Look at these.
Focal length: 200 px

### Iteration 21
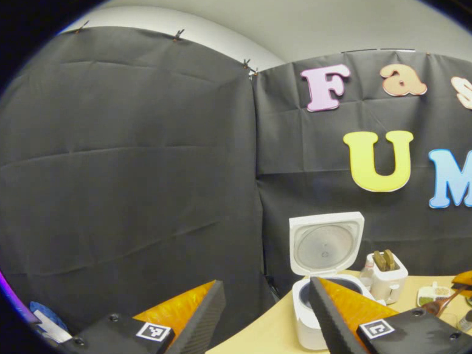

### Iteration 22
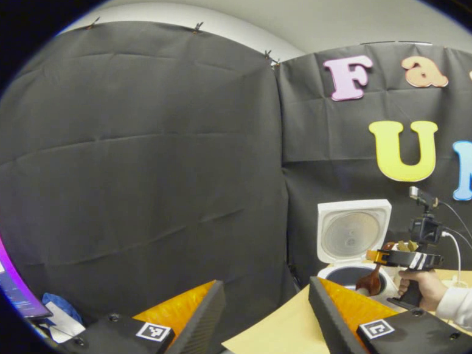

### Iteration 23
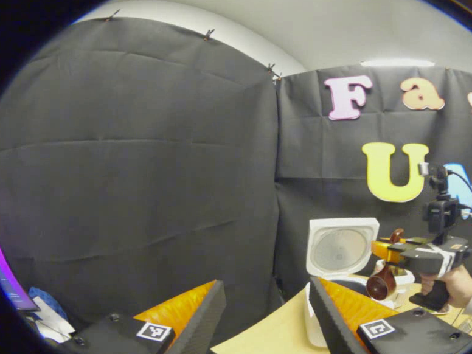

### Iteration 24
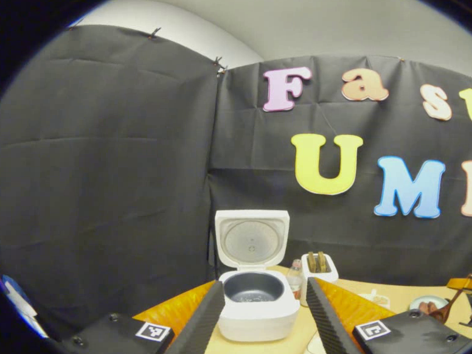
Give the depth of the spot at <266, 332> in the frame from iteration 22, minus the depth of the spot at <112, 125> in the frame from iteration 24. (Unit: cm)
-31.2 centimetres.
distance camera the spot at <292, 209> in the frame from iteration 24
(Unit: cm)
96.2 centimetres.

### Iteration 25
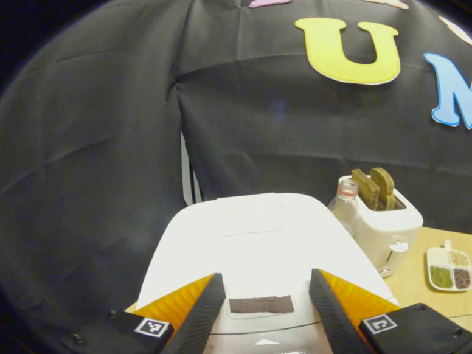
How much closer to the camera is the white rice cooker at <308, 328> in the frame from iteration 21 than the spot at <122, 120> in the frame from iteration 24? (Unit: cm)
44.7 centimetres.
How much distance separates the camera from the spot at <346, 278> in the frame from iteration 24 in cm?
77.2 centimetres.
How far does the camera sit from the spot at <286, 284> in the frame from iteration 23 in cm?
115.4 centimetres.
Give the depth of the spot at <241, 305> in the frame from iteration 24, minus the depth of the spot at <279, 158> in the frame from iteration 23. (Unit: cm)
-78.2 centimetres.
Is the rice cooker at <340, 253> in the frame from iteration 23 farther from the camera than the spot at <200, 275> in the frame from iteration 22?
No.
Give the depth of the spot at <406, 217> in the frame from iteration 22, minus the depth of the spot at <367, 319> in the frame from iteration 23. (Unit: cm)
59.2 centimetres.
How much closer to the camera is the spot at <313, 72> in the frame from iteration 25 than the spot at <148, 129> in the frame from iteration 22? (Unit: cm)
17.5 centimetres.
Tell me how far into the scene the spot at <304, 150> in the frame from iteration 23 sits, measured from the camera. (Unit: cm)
110.0 centimetres.
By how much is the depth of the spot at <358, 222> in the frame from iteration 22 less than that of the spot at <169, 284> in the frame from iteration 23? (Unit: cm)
11.8 centimetres.
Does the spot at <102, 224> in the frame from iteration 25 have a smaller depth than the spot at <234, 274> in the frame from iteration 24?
Yes.
